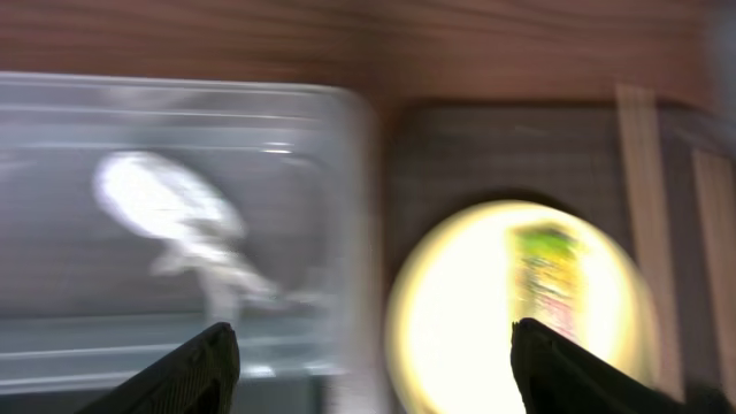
Question: In which horizontal direction in the image should the gripper be moved to increase its clearance from the white plastic scrap at (173, 213)?
Answer: right

Question: Getting the white plastic scrap at (173, 213) to the yellow-green plate at (519, 305) means moving it which way on screen, right or left?
Answer: right

Question: Which vertical direction in the frame gets the yellow-green plate at (519, 305) over to the white plastic scrap at (173, 213)?
Answer: up

Question: If the camera-carrying gripper advances 70 mm, do the fingertips travel past the point even with the white plastic scrap at (173, 213)? Return a boolean.
Answer: false

Question: gripper goes 90 mm forward, fingertips past the yellow-green plate at (519, 305)? Return a boolean.
Answer: false

